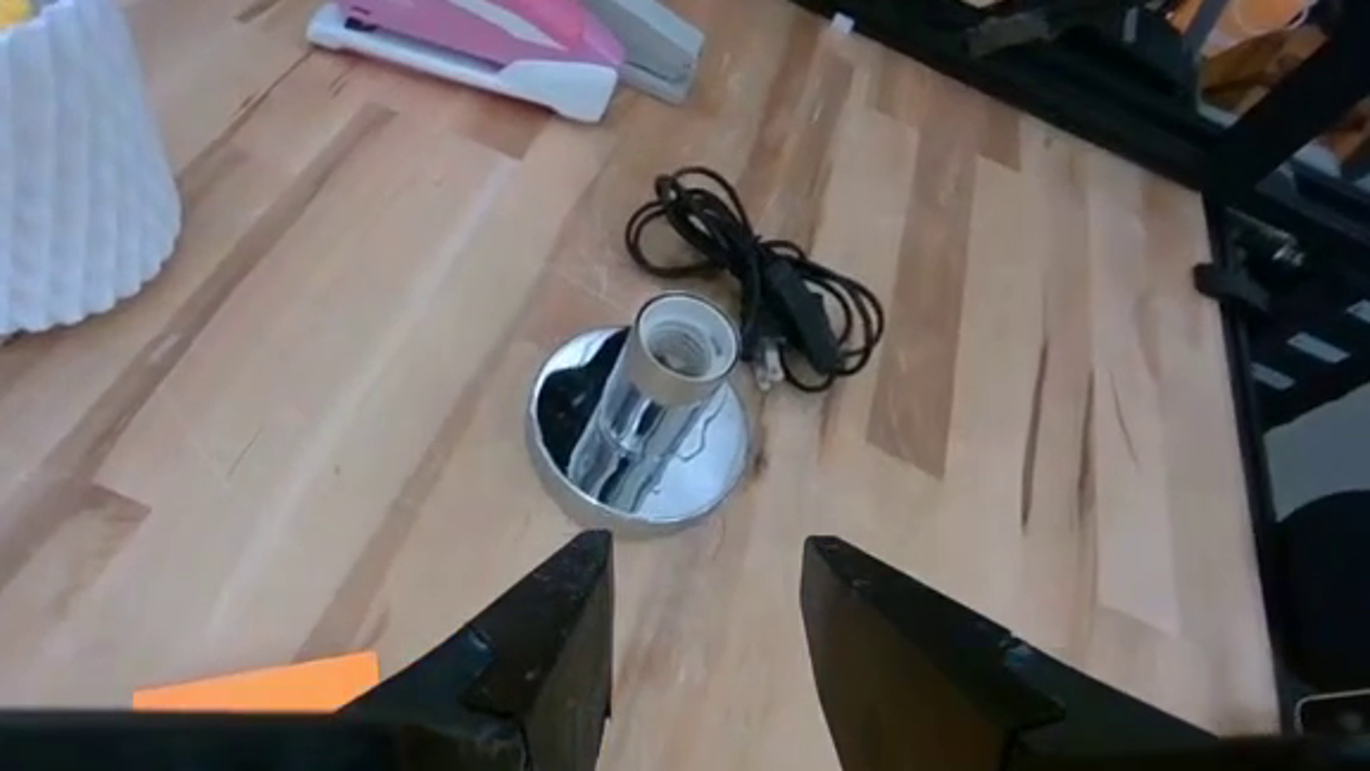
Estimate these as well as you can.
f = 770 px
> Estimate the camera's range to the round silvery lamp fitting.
30.1 cm.
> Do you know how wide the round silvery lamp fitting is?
9.5 cm.
